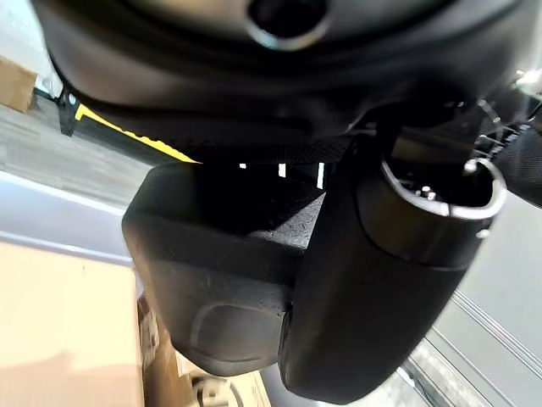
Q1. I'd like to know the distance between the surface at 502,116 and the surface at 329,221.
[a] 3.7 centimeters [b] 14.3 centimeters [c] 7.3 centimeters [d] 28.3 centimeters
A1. [c] 7.3 centimeters

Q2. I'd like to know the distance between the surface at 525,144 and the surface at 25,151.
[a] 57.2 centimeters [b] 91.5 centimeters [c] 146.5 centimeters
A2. [c] 146.5 centimeters

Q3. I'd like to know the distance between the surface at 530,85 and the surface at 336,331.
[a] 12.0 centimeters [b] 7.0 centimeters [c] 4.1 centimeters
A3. [a] 12.0 centimeters

